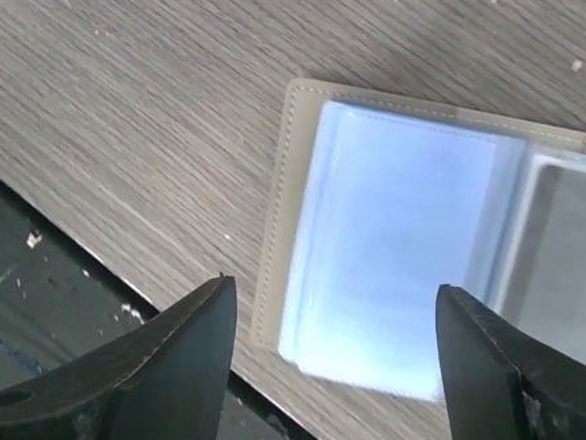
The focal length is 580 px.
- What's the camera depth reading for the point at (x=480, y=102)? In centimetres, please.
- approx. 19.2cm
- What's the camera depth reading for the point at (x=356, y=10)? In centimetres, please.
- approx. 20.1cm
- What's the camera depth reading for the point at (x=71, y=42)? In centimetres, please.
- approx. 24.0cm
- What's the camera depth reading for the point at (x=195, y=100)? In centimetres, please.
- approx. 22.7cm
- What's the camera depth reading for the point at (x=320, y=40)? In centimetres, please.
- approx. 20.7cm
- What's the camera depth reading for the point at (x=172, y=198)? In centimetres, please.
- approx. 23.8cm
